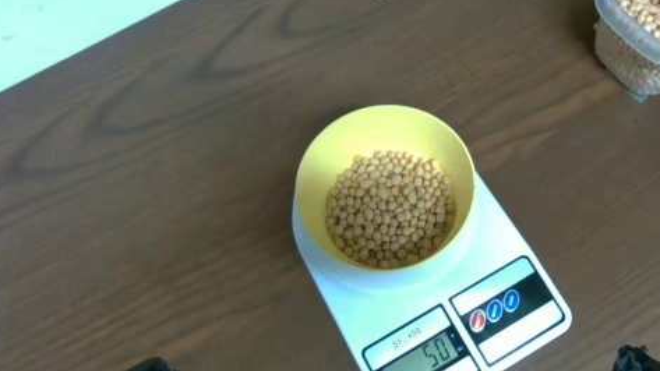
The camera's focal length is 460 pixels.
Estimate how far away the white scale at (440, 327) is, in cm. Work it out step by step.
Real size ~ 15.1 cm
Edges: (336, 324), (509, 220)
Size in pixels = sqrt((509 - 336)**2 + (324 - 220)**2) = 202 px
Distance from the camera = focal length * real size / size in pixels = 460 * 15.1 / 202 = 34.4 cm
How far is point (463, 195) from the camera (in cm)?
31.1
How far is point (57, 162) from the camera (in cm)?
42.4
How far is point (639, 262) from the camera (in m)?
0.353
